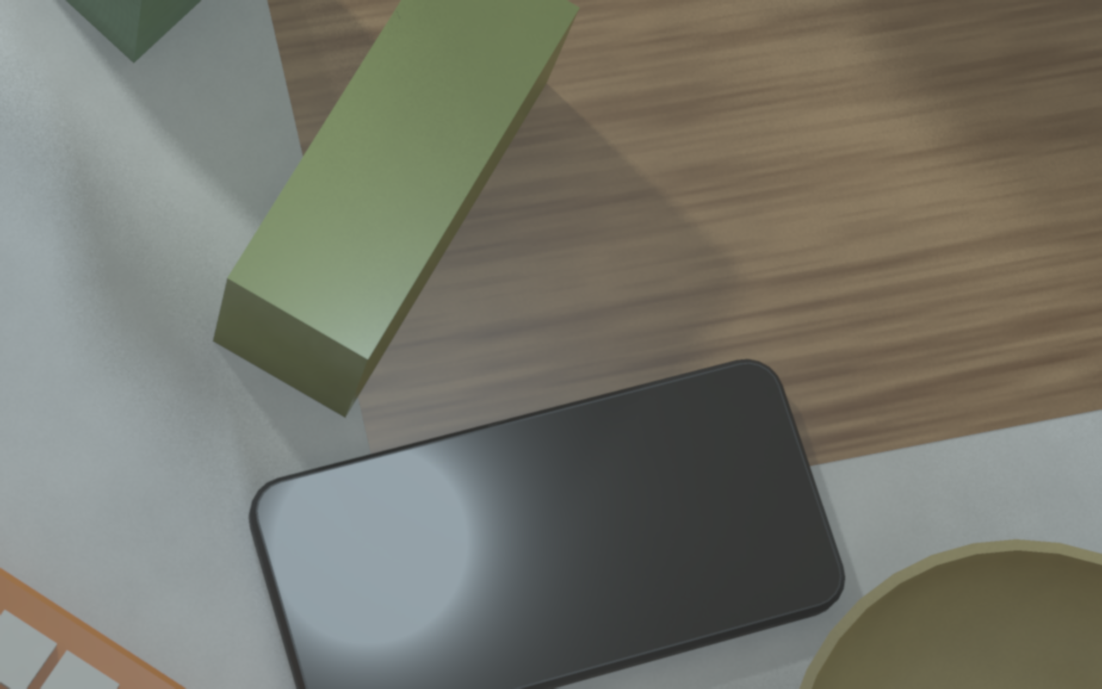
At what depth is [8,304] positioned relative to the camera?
89.3 centimetres

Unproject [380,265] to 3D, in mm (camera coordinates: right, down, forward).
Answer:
(-44, -20, 856)

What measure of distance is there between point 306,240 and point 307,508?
0.245 feet

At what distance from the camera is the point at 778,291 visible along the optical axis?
0.930m

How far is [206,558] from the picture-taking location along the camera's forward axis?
34.70 inches

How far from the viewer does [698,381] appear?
0.910 m

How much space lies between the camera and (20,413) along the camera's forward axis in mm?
885

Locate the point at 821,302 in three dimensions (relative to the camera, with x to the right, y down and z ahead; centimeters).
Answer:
(7.6, -1.2, 93.2)

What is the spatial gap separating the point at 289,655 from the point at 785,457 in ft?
0.479

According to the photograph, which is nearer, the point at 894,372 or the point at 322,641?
the point at 322,641

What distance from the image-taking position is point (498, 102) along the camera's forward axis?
875 mm

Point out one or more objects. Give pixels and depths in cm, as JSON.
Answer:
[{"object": "block", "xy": [386, 189], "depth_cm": 86.2}]

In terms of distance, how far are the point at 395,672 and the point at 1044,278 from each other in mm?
221

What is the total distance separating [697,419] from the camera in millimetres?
907

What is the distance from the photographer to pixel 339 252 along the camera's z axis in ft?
2.806

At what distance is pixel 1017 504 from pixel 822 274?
84 millimetres
